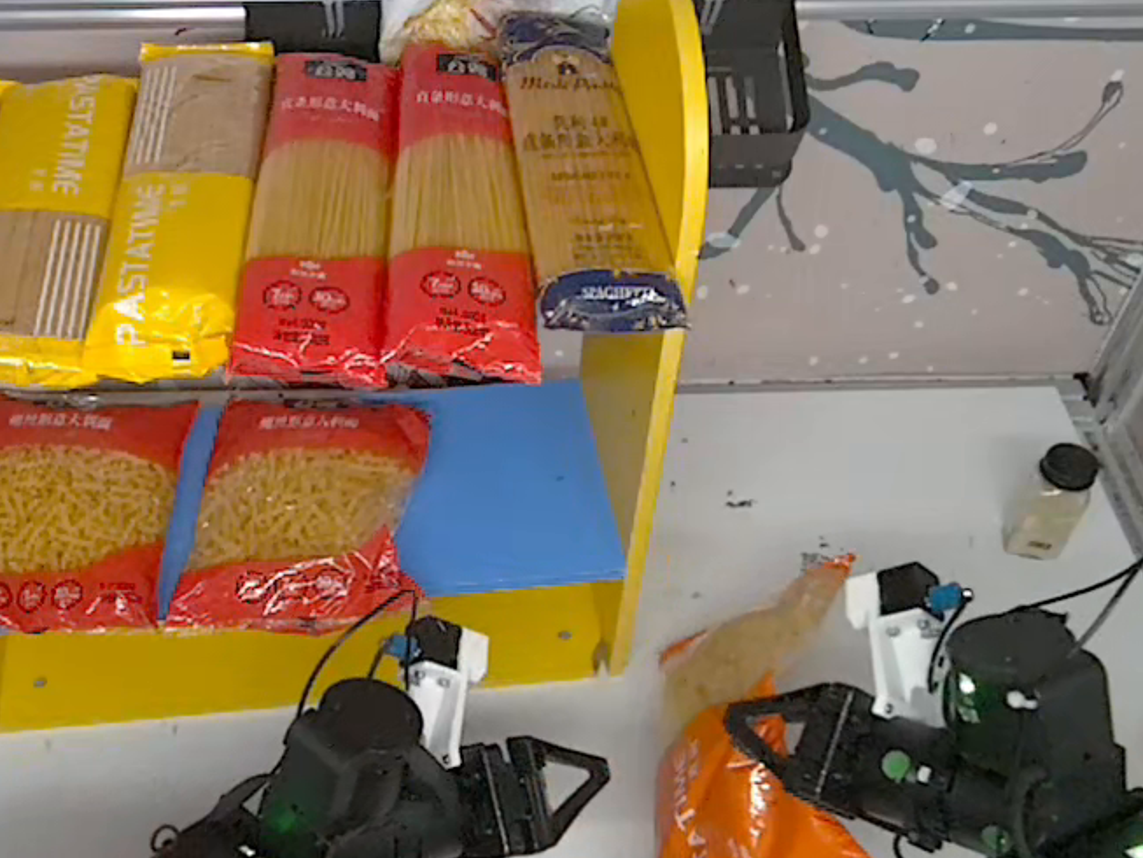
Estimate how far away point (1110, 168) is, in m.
1.09
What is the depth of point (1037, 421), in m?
1.22
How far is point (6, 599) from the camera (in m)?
0.88
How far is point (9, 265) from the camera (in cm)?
71.2
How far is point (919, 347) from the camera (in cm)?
124.5
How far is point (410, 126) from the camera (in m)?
0.78
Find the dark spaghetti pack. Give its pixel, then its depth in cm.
(606, 261), 69.8 cm
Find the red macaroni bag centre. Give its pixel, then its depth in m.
(56, 513), 0.911 m
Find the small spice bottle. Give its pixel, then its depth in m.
(1042, 524), 1.058 m
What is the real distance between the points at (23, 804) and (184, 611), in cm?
21.3
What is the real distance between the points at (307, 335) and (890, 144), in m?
0.66
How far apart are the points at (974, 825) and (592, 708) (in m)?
0.39
